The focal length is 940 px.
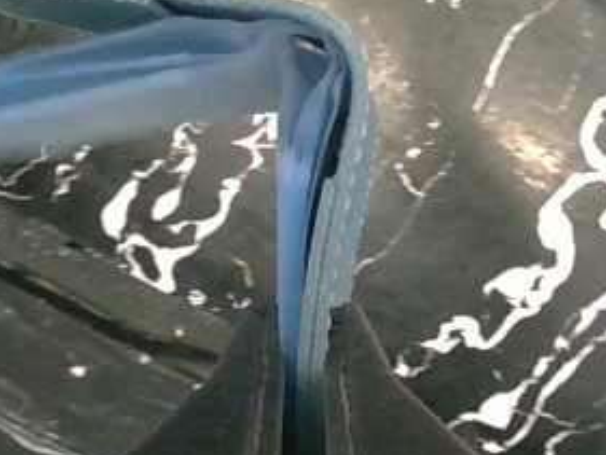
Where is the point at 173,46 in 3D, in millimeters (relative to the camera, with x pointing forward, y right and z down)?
(114, -16, -22)

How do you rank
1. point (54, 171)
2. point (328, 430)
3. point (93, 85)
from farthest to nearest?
point (54, 171) → point (93, 85) → point (328, 430)

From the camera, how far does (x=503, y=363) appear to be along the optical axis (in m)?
0.387

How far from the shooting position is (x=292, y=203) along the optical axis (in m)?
0.113

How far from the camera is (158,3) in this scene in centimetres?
11.3

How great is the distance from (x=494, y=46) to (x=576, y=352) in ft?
0.444

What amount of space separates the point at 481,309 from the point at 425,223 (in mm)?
45

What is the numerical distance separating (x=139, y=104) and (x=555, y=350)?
0.300 metres

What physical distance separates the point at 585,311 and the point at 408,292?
0.235 feet

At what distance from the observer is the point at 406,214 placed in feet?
1.177

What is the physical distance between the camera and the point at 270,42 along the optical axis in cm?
11.1

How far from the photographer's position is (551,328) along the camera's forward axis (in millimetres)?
379

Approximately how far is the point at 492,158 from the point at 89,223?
0.517 feet

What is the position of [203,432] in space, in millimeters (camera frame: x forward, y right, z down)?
(93, -10, 20)

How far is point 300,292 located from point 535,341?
287 millimetres

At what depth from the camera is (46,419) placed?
0.416 metres

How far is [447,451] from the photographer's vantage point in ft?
0.291

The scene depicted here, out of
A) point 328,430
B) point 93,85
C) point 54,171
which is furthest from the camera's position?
point 54,171

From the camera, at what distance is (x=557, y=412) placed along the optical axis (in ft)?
1.305

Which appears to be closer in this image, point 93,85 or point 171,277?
point 93,85

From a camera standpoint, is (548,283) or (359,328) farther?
(548,283)

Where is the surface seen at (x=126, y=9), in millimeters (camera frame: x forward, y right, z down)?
(114, -22, -27)

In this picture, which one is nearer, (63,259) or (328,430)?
(328,430)
